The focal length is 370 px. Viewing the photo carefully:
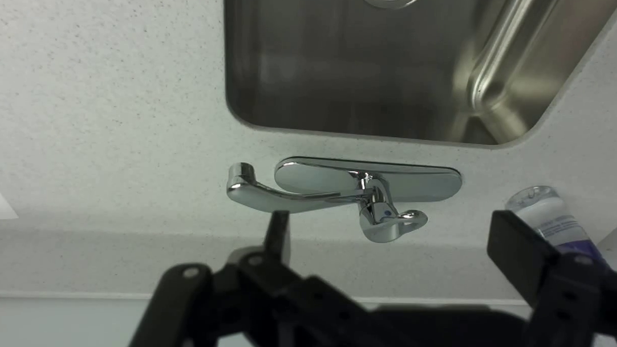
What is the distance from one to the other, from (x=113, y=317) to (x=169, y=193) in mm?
180

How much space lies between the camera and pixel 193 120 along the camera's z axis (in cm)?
42.9

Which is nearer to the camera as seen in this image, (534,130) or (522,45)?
(534,130)

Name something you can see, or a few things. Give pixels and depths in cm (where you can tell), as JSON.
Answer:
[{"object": "nozzle", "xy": [274, 198], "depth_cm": 32.1}, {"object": "chrome lever handle", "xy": [382, 231], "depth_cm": 42.8}, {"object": "clear plastic bottle", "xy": [560, 223]}]

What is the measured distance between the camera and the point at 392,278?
0.586m

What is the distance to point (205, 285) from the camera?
0.104 metres

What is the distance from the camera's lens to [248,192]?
30.4cm

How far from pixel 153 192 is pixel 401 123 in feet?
1.176

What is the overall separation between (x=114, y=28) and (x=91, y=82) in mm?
71

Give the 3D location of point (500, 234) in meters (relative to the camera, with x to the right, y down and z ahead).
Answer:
(0.078, 0.025, 0.149)

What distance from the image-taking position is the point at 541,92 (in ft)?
1.542

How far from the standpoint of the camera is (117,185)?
0.500 metres

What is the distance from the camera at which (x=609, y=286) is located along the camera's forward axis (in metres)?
0.108

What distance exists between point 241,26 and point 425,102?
11.54 inches

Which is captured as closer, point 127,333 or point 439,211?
point 127,333

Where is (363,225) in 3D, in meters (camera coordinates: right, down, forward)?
(0.067, 0.065, 0.455)

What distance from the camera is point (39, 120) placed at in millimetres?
422

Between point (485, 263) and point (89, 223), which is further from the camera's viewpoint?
point (485, 263)
